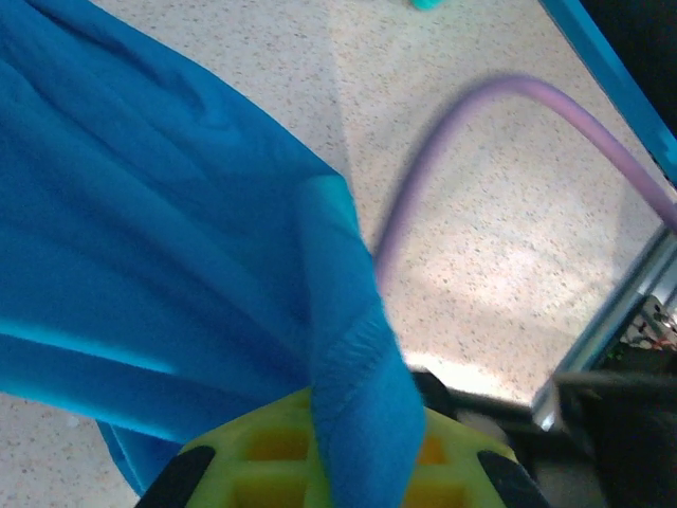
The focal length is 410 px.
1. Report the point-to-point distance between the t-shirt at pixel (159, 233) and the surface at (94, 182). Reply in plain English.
The distance of the t-shirt at pixel (159, 233) from the surface at (94, 182) is about 2 inches.
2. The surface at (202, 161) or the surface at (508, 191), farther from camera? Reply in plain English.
Of the pair the surface at (202, 161) and the surface at (508, 191), the one farther out is the surface at (508, 191).
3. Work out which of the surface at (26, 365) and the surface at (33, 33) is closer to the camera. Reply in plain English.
Between the surface at (33, 33) and the surface at (26, 365), the nearer to the camera turns out to be the surface at (26, 365).
